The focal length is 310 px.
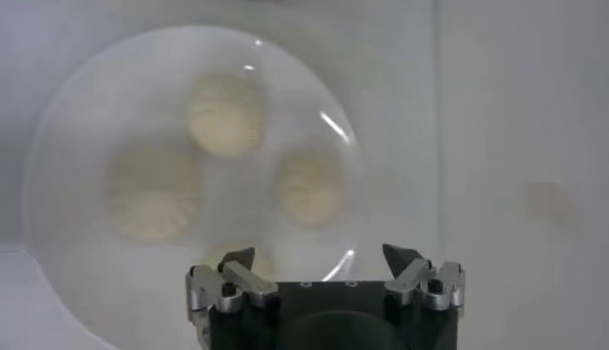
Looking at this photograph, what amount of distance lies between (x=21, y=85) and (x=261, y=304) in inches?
10.49

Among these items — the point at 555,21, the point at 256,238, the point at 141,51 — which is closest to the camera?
the point at 141,51

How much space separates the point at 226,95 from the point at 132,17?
10.8 cm

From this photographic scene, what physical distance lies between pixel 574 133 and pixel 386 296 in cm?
33.8

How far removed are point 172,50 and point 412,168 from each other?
0.328 meters

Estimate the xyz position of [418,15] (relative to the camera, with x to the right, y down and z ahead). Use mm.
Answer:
(168, -249, 469)

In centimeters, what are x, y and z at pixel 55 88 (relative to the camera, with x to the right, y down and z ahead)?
(-20.9, -7.6, 25.7)

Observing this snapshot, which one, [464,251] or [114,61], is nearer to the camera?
[114,61]

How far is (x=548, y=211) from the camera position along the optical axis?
0.358 meters

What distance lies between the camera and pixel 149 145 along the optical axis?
0.283m

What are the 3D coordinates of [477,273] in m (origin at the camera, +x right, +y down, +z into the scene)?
(0.231, 0.126, 0.422)

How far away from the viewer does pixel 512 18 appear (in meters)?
0.407

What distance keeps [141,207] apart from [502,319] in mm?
437

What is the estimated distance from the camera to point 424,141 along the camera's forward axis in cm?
45.6

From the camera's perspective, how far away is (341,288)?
0.157m

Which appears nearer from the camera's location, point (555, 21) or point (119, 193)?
point (119, 193)

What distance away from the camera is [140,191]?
0.278 meters

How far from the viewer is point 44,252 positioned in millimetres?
242

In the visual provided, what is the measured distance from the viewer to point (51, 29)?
25.9 cm

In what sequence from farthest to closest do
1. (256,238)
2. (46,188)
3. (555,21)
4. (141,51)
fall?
(555,21)
(256,238)
(141,51)
(46,188)

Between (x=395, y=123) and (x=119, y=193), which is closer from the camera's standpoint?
(x=119, y=193)

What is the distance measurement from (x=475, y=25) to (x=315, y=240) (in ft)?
1.266

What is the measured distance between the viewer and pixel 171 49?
0.286 meters
